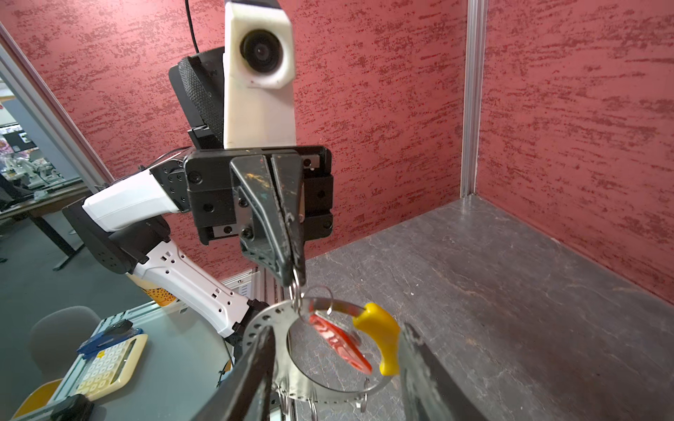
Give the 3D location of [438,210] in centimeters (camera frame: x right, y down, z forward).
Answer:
(36.3, 1.9, 81.7)

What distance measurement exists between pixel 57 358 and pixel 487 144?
1590 millimetres

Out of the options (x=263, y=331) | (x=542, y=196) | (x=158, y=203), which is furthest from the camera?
(x=542, y=196)

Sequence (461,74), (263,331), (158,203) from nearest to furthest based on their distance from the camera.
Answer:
(263,331) → (158,203) → (461,74)

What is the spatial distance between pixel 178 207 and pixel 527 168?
806mm

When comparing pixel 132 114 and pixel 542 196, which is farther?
pixel 542 196

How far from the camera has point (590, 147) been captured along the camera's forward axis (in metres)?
0.493

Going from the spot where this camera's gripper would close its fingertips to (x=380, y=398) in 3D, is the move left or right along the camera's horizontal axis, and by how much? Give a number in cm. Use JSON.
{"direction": "right", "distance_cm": 8.6}

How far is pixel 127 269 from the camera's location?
37.2cm

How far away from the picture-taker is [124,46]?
49.1 centimetres

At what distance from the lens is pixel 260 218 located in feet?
0.412

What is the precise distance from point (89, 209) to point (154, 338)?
0.487 meters

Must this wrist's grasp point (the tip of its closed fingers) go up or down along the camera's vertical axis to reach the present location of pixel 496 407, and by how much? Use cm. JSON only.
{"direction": "down", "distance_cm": 25.6}

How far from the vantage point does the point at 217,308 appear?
42.6cm

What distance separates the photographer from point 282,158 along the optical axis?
152 millimetres

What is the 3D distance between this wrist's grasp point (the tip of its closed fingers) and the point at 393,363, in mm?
44

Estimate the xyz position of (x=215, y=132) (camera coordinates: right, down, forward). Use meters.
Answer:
(-0.111, -0.063, 0.223)

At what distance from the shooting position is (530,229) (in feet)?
2.145

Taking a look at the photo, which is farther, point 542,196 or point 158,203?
point 542,196

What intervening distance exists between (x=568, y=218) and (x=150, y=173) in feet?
2.801

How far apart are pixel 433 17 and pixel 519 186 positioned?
500 mm

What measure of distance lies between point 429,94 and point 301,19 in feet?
1.319

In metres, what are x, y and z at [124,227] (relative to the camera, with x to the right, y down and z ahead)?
(-0.313, 0.033, 0.356)

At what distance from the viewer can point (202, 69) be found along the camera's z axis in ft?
0.642

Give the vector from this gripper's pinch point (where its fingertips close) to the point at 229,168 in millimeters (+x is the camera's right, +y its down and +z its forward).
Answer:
(-65, -72, 57)

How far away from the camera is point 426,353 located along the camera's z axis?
0.074m

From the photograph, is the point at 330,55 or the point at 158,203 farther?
the point at 330,55
